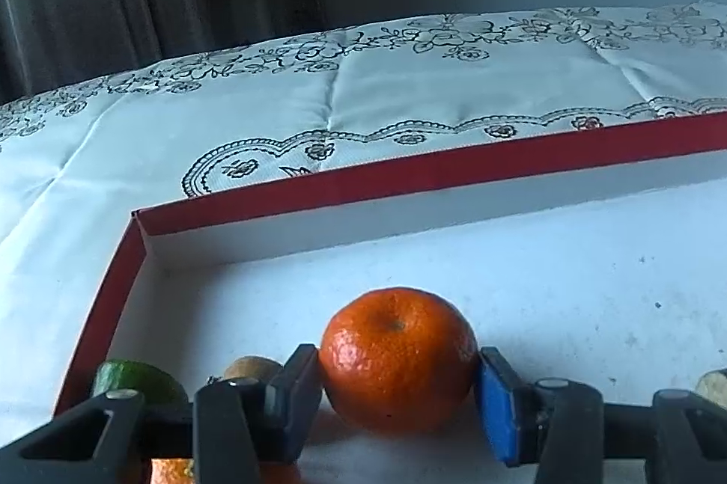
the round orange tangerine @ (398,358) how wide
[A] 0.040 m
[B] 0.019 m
A

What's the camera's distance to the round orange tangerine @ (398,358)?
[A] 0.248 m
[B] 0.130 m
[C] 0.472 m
B

